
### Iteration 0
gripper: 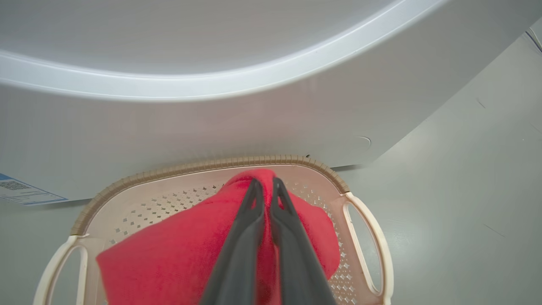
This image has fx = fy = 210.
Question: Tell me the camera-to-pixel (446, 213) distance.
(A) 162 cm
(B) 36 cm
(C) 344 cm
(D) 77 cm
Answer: B


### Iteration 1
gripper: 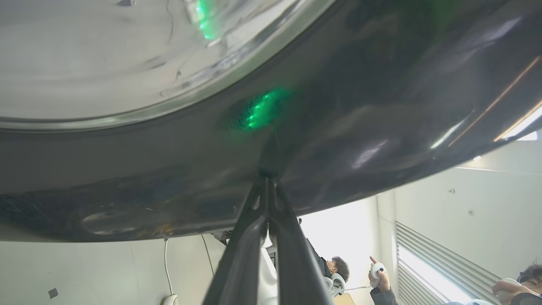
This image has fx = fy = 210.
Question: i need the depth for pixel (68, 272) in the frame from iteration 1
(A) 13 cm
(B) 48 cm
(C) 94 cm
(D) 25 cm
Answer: B

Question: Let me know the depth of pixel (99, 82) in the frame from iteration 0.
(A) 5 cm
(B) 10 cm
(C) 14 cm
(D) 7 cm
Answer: C

